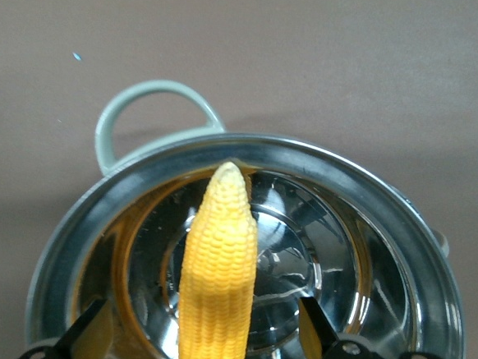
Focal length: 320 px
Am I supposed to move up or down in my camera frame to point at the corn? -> up
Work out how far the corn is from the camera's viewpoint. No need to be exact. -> about 0.16 metres
